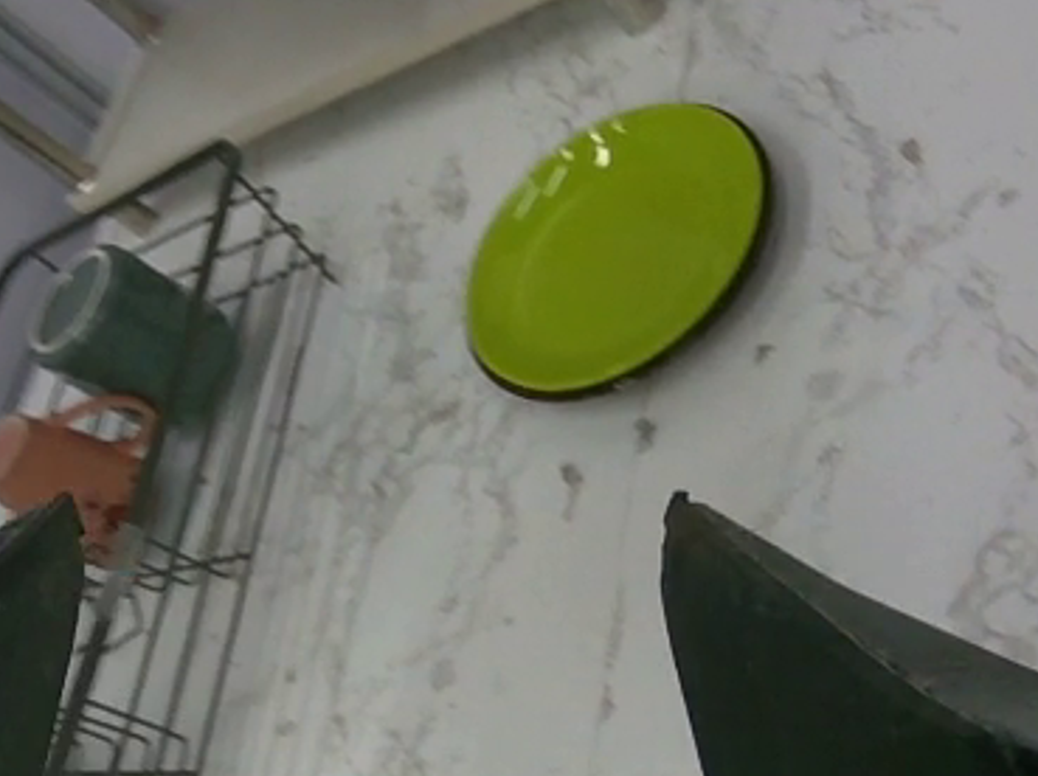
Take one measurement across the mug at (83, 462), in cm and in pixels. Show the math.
Physical size ≈ 8.4 cm
Opposite edges: (1, 421), (137, 489)
Size in the image = √((137 − 1)² + (489 − 421)²) = 152 px
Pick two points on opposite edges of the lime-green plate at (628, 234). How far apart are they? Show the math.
Physical size ≈ 15.3 cm
Opposite edges: (490, 375), (741, 124)
Size in the image = √((741 − 490)² + (375 − 124)²) = 355 px
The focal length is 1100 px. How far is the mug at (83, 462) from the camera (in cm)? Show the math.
Distance = focal length × physical size ÷ size in the image = 1100 × 8.4 ÷ 152 = 60.8 cm
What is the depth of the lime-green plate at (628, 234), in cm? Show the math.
Distance = focal length × physical size ÷ size in the image = 1100 × 15.3 ÷ 355 = 47.4 cm
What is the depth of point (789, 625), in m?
0.102
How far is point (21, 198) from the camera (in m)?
0.975
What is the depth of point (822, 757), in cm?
9.5
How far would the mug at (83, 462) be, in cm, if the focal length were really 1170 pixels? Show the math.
Distance = focal length × physical size ÷ size in the image = 1170 × 8.4 ÷ 152 = 64.7 cm
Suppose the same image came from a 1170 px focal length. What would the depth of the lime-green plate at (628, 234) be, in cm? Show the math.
Distance = focal length × physical size ÷ size in the image = 1170 × 15.3 ÷ 355 = 50.4 cm
